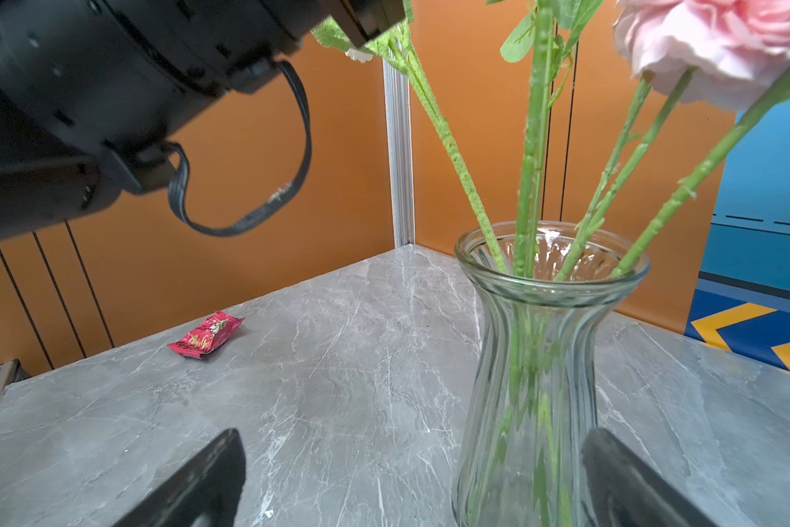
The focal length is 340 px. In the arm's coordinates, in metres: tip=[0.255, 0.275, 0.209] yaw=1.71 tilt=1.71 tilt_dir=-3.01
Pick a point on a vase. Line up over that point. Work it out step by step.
Vase: at (522, 510)
Spot straight below the gripper: below the image
Gap right in the image ≈ 0.062 m
Gap up in the image ≈ 0.073 m
Image right, in the arm's axes = (cos(yaw), sin(yaw)) = (cos(1.71), sin(1.71)) = (-0.139, 0.990)
Image up, in the arm's axes = (-sin(yaw), cos(yaw)) = (-0.990, -0.139)
Move = gap right × image right + gap up × image up = 0.062 × (-0.139, 0.990) + 0.073 × (-0.990, -0.139) = (-0.081, 0.051) m
New position = tip + move = (0.255, 0.275) + (-0.081, 0.051) = (0.174, 0.326) m
Distance to move = √((-0.081)² + 0.051²) = 0.096 m
Lined up already (within 0.02 m)? 0.096 ≥ 0.02, so no
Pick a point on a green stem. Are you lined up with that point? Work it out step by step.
Green stem: at (586, 230)
Spot straight below the gripper: below the image
Gap right in the image ≈ 0.095 m
Gap up in the image ≈ 0.100 m
Image right, in the arm's axes = (cos(yaw), sin(yaw)) = (cos(1.71), sin(1.71)) = (-0.139, 0.990)
Image up, in the arm's axes = (-sin(yaw), cos(yaw)) = (-0.990, -0.139)
Move = gap right × image right + gap up × image up = 0.095 × (-0.139, 0.990) + 0.100 × (-0.990, -0.139) = (-0.112, 0.080) m
New position = tip + move = (0.255, 0.275) + (-0.112, 0.080) = (0.143, 0.355) m
Distance to move = √((-0.112)² + 0.080²) = 0.138 m
Lined up (within 0.02 m)? 0.138 ≥ 0.02, so no
